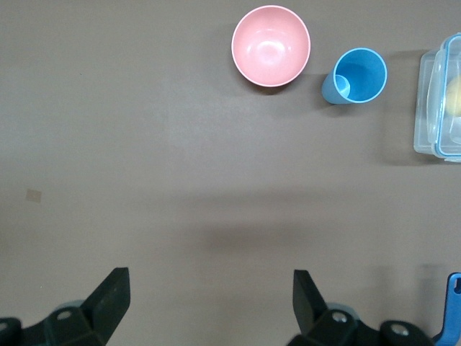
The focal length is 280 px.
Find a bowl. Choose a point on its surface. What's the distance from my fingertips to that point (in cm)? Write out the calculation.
Where the fingertips would meet: pixel (213, 275), depth ≈ 16.4 cm
Bowl: pixel (271, 40), depth ≈ 50.9 cm
Ahead = object depth - fingertip depth = 50.9 - 16.4 = 34.5 cm
Right of the fingertips ≈ 8.2 cm
Down from the fingertips ≈ -30.6 cm
Straight-line distance = √(ahead² + right² + down²) = √(34.5² + 8.2² + (-30.6)²) = 46.8 cm
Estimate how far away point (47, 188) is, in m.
0.557
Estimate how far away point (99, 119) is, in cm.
54.3
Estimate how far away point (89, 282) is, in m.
0.575
